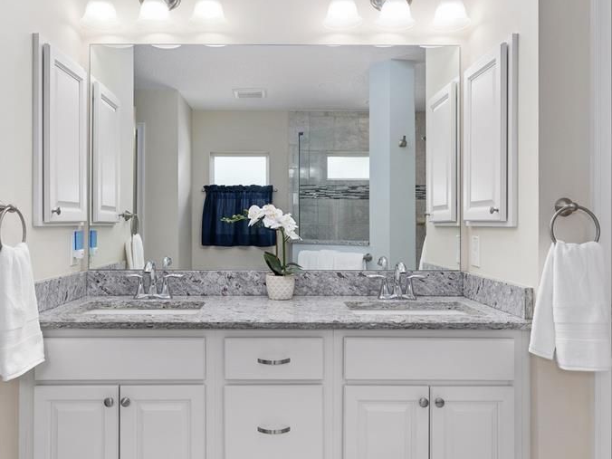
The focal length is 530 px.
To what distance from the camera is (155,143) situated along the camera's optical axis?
2.39 meters

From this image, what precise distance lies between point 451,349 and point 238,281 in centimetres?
100

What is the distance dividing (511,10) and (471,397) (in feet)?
4.52

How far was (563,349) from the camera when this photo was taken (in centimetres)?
168

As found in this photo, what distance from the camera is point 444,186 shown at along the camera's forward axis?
2384mm

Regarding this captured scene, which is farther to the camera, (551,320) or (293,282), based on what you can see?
(293,282)

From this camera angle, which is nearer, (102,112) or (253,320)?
(253,320)

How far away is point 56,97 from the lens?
195 cm

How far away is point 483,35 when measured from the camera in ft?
7.23

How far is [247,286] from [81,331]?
0.81 m

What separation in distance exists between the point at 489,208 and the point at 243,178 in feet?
3.48

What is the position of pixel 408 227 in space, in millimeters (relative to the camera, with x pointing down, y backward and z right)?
(-8, -2426, 462)

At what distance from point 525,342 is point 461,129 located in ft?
3.22

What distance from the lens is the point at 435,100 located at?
242cm

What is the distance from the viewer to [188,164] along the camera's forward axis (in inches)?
94.6

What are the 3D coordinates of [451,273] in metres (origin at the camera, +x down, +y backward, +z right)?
(0.20, -2.42, 0.65)

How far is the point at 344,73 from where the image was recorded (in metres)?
2.43

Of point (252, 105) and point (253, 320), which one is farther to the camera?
point (252, 105)

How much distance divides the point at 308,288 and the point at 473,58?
1.22 meters

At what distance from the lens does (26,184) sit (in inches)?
71.2

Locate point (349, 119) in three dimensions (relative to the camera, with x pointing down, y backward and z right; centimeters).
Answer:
(-50, -243, 19)
